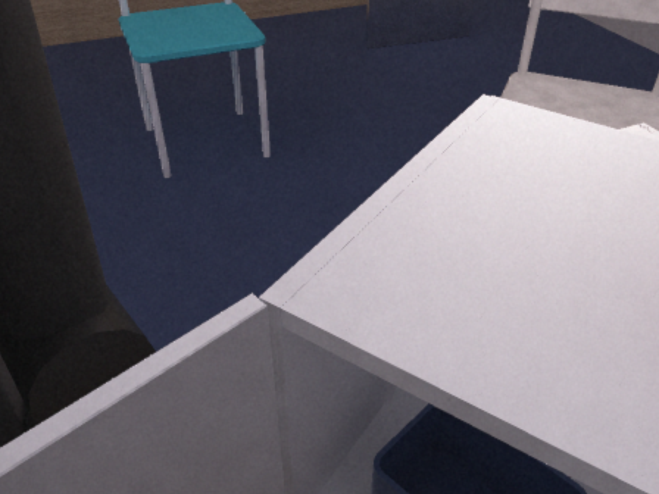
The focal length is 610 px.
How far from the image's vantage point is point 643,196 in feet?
1.386

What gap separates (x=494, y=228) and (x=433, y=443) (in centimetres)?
23.4

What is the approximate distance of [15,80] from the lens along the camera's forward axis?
34.5 centimetres

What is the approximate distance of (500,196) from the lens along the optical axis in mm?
423

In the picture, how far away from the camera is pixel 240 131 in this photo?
249.4cm

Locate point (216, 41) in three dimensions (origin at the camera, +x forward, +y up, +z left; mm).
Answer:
(2021, 678, 371)

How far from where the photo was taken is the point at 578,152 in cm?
46.9

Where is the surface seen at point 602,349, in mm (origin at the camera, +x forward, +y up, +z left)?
(314, -53, -142)

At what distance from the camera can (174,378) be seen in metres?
0.313

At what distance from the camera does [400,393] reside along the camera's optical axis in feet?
1.957

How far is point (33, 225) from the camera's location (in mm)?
394

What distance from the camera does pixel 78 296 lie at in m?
0.444

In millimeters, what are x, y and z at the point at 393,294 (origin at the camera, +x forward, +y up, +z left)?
(346, -27, -37)
